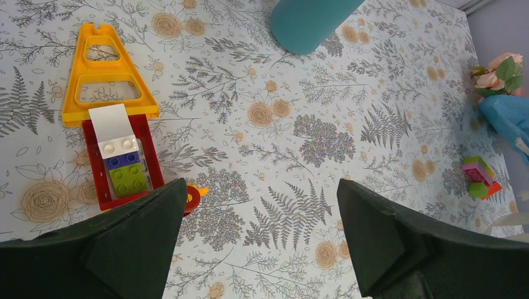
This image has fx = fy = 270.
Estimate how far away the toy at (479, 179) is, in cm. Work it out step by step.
Physical size ≈ 9.6 cm
Edge pixels: (468, 157), (488, 196)
Size in the image = √((488 - 468)² + (196 - 157)²) = 44 px
Depth = focal length · physical size / size in the image = 270 · 9.6 / 44 = 58.9 cm
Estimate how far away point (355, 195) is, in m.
0.12
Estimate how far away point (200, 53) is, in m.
0.39
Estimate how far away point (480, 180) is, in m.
0.61
